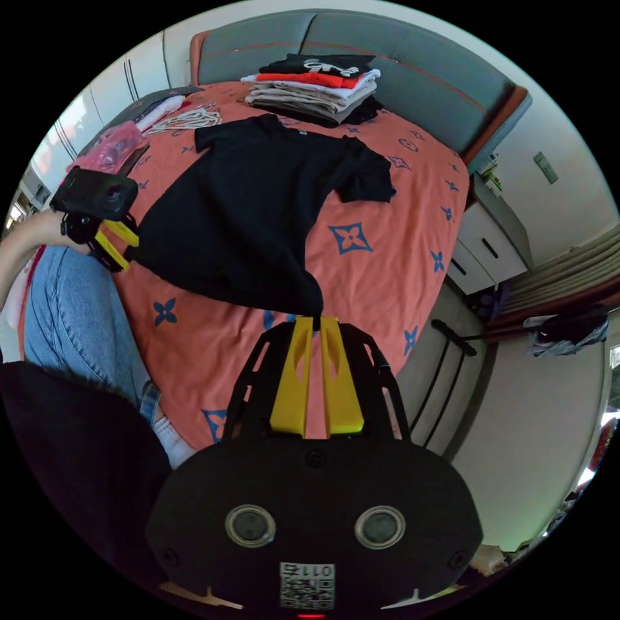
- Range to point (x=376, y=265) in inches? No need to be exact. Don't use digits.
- Eleven inches.
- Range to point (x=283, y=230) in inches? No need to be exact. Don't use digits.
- Ten inches.
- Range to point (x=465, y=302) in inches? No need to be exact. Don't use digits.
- Forty inches.
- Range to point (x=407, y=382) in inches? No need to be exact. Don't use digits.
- Thirty-five inches.
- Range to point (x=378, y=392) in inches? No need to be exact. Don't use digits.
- Three inches.
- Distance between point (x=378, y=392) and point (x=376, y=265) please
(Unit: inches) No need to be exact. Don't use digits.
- Ten inches.
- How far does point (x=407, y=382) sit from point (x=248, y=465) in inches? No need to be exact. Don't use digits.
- Forty-two inches.
